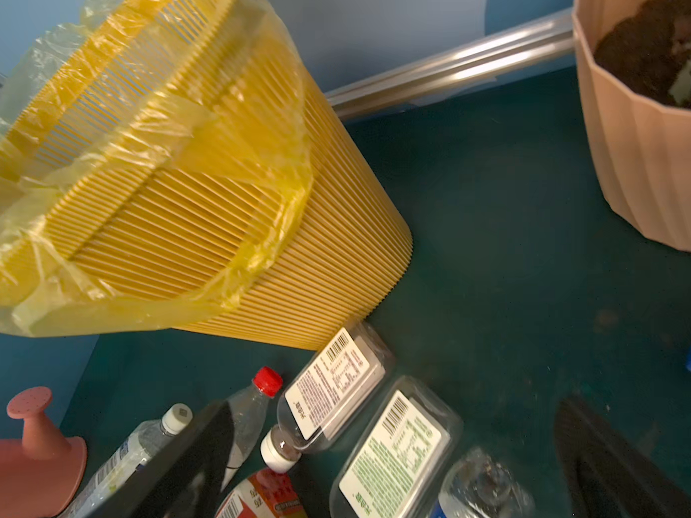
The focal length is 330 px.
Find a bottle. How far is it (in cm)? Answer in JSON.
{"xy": [341, 377], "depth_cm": 34.0}
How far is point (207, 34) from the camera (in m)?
0.16
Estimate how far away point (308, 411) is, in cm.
33.9
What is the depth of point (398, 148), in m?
0.49
